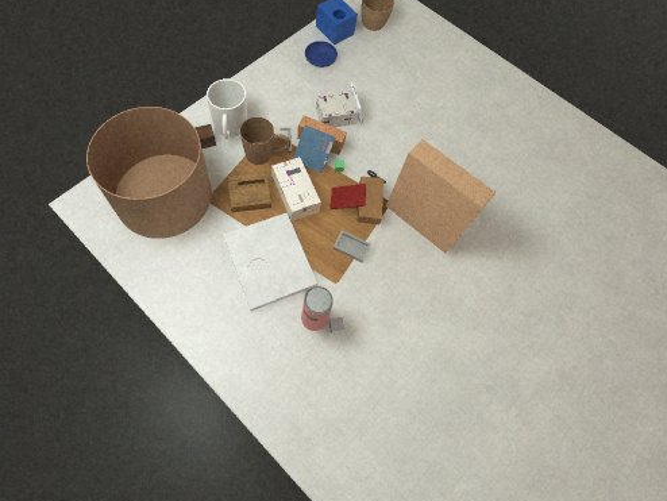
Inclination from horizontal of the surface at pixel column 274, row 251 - 0°
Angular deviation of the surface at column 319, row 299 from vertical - 90°
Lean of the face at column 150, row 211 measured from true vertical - 0°
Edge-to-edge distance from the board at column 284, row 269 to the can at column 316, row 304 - 3.5 cm
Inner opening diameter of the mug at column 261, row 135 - 7.4 cm
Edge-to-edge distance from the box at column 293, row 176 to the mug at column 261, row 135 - 3.5 cm
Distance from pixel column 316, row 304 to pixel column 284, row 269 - 17.0 cm
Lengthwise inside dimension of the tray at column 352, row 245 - 6.1 cm
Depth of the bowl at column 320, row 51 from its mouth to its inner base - 1.9 cm
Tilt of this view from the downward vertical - 23°
